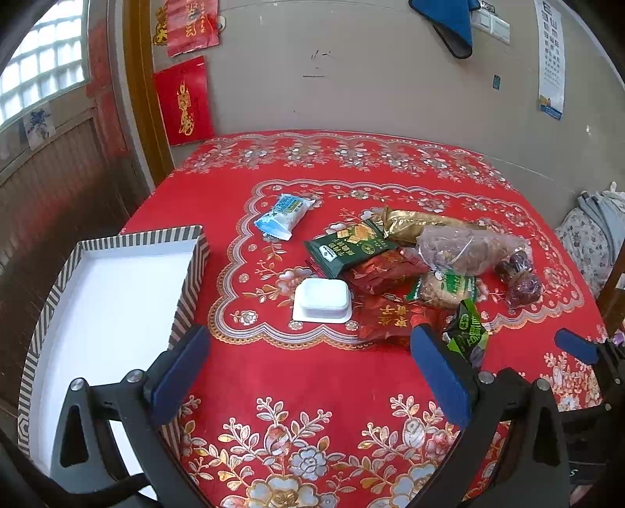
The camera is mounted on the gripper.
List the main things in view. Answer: Red floral tablecloth, assorted snack packets, small white container, striped-edge box, gripper jaws, red wall decorations
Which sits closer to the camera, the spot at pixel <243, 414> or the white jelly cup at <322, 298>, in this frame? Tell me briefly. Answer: It's the spot at pixel <243, 414>.
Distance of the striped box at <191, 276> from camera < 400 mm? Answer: Yep
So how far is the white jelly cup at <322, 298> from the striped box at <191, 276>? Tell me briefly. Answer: roughly 121 mm
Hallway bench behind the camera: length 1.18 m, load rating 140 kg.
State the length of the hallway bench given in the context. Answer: 1.18 m
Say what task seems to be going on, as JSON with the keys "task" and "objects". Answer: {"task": "picking up packaged snacks, possibly to put them in the box", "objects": ["snack packets", "white container", "striped box"]}
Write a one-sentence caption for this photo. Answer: Two robot-style grippers reach over a red floral tablecloth with a pile of packaged snacks and an empty white box with striped sides.
